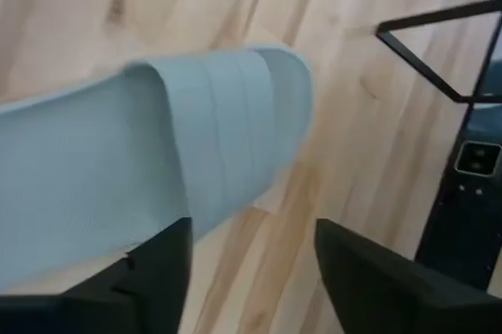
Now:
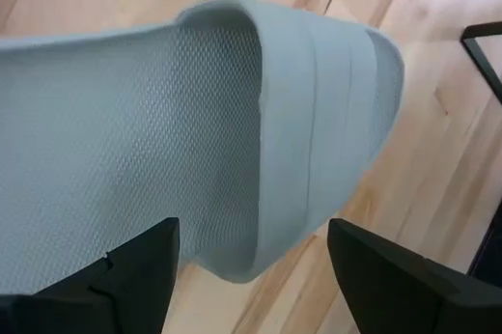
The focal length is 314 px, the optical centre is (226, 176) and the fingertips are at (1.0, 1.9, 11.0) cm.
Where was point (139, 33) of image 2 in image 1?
[95, 85]
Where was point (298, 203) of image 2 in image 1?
[220, 196]
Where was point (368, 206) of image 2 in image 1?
[312, 181]
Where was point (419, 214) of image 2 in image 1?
[364, 184]
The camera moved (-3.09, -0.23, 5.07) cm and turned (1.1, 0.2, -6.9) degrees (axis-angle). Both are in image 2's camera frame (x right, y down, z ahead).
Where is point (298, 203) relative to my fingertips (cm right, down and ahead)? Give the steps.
In image 1: (220, 196)
Lens distortion: small
With the camera's turn undone = (220, 196) rotated by (-1.1, -0.2, 6.9) degrees = (216, 201)
Disparity in x = 216 − 298 = -82 px
Pixels from centre = 216 − 226 = -10 px
Depth = (focal length × move right − pixels from centre × move ahead) ÷ disparity = (314 × (-3.09) − (-10) × 5.07) ÷ (-82) = (-970.26 − (-50.7)) ÷ (-82) = -919.56 ÷ (-82) = 11.2 cm
Right of the camera = (x − centre x) × depth ÷ focal length = (298 − 226) × 11.2 ÷ 314 = 2.6 cm
Down from the camera = (y − centre y) × depth ÷ focal length = (203 − 176) × 11.2 ÷ 314 = 1.0 cm
From the fingertips = (right, down, depth) − fingertips = (2.6, 1.0, 11.2) − (1.0, 1.9, 11.0) = (1.6, -0.9, 0.2) cm
If I closed now, would that point be between the fingertips? maybe
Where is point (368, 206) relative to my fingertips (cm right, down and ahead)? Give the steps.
In image 1: (312, 181)
Lens distortion: small
With the camera's turn undone = (312, 181) rotated by (-1.1, -0.2, 6.9) degrees = (309, 197)
Disparity in x = 309 − 368 = -59 px
Pixels from centre = 309 − 226 = 83 px
Depth = (focal length × move right − pixels from centre × move ahead) ÷ disparity = (314 × (-3.09) − 83 × 5.07) ÷ (-59) = (-970.26 − 420.81) ÷ (-59) = -1391.07 ÷ (-59) = 23.6 cm
Right of the camera = (x − centre x) × depth ÷ focal length = (368 − 226) × 23.6 ÷ 314 = 10.7 cm
Down from the camera = (y − centre y) × depth ÷ focal length = (206 − 176) × 23.6 ÷ 314 = 2.3 cm
From the fingertips = (right, down, depth) − fingertips = (10.7, 2.3, 23.6) − (1.0, 1.9, 11.0) = (9.7, 0.4, 12.6) cm
If I closed now, would that point be between the fingertips? no
